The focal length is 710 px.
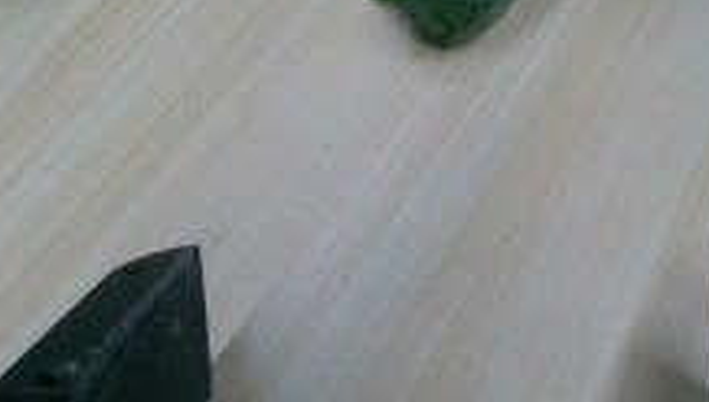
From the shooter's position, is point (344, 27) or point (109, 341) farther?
point (344, 27)

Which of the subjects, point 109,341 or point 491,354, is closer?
point 109,341

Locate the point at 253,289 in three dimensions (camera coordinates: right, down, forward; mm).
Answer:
(-16, 14, 113)

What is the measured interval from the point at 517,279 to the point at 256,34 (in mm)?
71

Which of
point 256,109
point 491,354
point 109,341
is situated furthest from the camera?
point 256,109

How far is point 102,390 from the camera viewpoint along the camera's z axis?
0.065 m

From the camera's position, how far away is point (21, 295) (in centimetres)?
11.5

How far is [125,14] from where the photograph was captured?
0.148m

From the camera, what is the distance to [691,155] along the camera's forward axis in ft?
0.400

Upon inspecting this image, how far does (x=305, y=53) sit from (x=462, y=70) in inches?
1.19

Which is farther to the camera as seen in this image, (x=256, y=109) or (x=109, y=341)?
(x=256, y=109)

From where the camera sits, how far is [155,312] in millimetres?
77

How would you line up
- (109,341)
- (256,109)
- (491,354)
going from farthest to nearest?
(256,109)
(491,354)
(109,341)

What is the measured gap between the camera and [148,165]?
0.127 m

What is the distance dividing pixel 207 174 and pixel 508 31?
64 mm

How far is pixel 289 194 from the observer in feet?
0.401

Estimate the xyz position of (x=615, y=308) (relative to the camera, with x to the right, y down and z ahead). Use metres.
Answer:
(0.041, 0.017, 0.107)

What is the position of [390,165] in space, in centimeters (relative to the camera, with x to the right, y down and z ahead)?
(0.6, -0.6, 12.4)

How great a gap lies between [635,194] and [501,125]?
2.6cm

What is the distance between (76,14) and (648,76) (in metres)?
0.113

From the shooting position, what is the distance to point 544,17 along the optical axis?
0.142 meters

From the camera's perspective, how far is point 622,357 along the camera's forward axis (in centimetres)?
10.3
